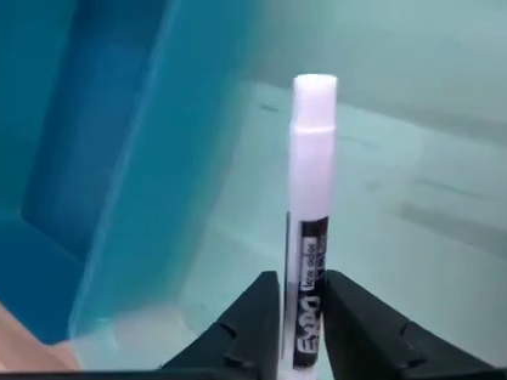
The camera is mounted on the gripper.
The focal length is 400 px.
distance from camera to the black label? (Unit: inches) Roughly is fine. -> Roughly 4 inches.
